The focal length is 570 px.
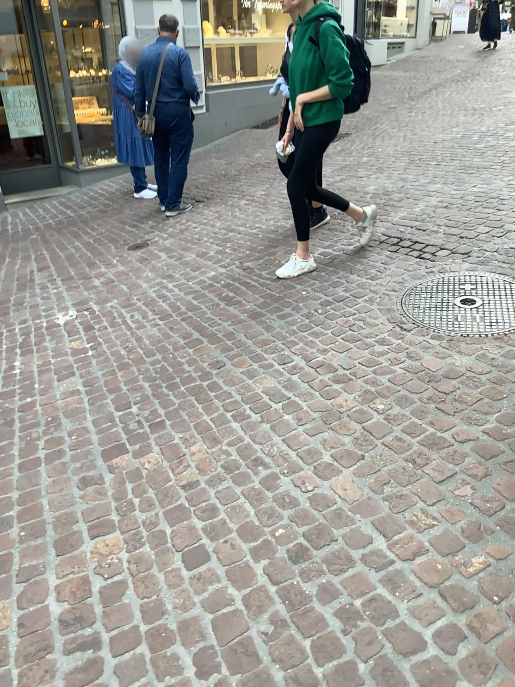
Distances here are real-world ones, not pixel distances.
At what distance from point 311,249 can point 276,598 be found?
9.09ft

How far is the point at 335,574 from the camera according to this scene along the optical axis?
1687mm

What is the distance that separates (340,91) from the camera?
10.8 feet

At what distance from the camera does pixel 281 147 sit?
138 inches

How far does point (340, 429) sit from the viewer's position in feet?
7.50

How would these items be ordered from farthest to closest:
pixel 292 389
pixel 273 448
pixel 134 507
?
pixel 292 389
pixel 273 448
pixel 134 507

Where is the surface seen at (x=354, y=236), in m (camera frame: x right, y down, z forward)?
(0.71, -0.73, 4.16)

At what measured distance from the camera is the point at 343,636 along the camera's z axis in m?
1.52

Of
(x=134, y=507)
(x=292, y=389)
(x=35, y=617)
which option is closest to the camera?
(x=35, y=617)

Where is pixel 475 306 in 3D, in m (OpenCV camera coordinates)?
(1.18, -0.16, 3.09)

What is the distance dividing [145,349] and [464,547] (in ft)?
6.31

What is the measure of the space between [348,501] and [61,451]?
1207 mm

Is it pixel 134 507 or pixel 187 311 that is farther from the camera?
pixel 187 311

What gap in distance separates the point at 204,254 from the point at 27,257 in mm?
1679

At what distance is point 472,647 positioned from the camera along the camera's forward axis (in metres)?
1.46

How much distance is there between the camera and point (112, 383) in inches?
111

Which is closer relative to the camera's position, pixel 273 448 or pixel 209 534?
pixel 209 534

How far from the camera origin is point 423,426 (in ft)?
7.35

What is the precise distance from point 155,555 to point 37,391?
1.34m

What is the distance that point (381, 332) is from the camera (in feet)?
9.67

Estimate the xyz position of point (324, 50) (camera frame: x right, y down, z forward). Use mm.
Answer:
(381, -1590, 3191)

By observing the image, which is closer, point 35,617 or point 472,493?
point 35,617

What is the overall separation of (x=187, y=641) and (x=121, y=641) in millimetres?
191
